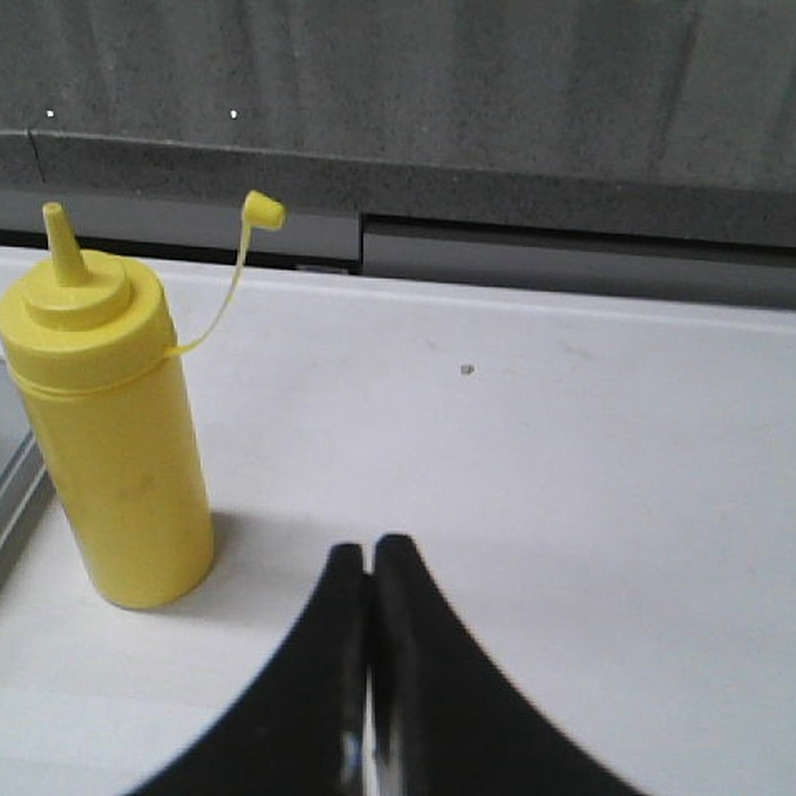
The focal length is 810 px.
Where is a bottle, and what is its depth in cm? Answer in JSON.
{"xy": [83, 324], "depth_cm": 28.4}
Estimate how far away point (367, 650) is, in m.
0.087
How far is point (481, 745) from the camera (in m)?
0.067
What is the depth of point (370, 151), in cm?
53.2
